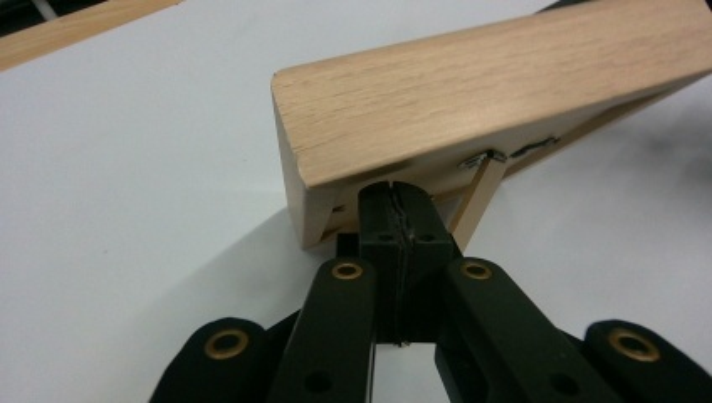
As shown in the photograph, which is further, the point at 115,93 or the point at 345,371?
the point at 115,93

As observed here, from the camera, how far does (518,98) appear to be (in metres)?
0.085

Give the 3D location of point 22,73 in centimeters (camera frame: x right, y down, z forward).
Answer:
(-24.4, -9.4, 26.6)

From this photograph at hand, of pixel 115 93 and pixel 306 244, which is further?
pixel 115 93

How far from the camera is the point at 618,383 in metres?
0.046

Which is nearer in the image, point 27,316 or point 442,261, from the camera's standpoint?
point 442,261

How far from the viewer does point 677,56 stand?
0.092m

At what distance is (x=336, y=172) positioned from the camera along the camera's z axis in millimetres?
71

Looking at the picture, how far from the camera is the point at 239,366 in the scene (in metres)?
0.048

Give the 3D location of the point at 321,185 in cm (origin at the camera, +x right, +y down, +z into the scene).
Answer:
(-0.6, -0.3, 7.0)

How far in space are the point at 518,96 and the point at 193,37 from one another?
0.290 m

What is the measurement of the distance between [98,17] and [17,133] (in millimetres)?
180

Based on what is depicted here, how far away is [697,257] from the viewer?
0.607 feet

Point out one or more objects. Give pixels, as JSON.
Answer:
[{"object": "metal clip", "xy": [481, 158]}, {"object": "thin wooden strip", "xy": [481, 202]}]

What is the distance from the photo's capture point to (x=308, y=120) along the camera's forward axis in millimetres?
71

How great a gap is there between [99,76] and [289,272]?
0.217 meters

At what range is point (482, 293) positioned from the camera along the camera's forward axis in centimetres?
6.1

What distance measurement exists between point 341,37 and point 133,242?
0.703ft
